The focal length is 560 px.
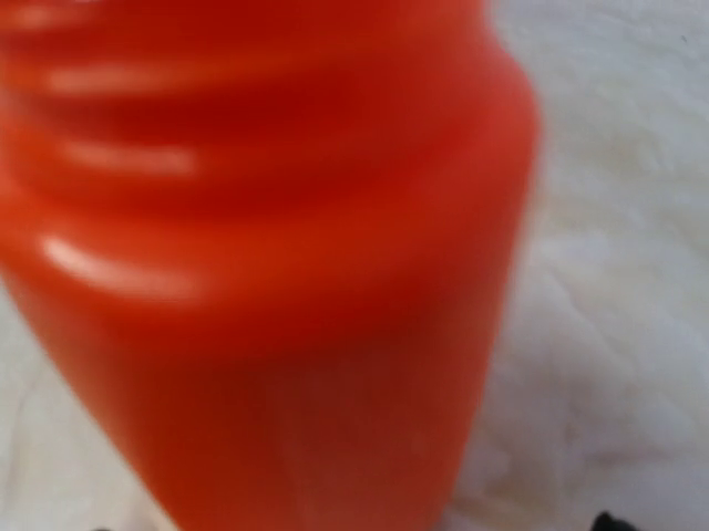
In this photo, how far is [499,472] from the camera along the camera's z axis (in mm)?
109

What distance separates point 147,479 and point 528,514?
0.249 feet

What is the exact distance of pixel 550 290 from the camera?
0.143 meters

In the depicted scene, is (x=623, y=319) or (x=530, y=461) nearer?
(x=530, y=461)

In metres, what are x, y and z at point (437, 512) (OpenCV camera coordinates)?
(0.017, 0.048, 0.104)

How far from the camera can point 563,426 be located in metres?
0.116

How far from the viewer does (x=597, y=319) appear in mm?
136

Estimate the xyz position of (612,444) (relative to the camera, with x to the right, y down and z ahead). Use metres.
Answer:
(0.057, 0.038, 0.112)

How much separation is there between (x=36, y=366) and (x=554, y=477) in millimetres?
123

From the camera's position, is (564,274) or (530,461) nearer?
(530,461)

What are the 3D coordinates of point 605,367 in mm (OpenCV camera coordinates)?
(61, 24, 126)

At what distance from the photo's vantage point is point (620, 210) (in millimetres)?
164

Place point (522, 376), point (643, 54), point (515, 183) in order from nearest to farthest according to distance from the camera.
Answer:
point (522, 376), point (515, 183), point (643, 54)

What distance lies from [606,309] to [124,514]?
12.3 centimetres

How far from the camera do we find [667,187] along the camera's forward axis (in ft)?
0.566

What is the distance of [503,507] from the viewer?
0.104m

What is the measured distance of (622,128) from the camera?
197 millimetres

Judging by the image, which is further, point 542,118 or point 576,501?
point 542,118

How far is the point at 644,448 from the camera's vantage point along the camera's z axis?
111mm

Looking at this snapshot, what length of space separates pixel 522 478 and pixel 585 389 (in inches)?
1.09

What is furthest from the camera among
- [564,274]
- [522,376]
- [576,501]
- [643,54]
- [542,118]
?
[643,54]

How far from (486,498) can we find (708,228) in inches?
4.55

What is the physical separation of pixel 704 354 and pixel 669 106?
0.128 metres
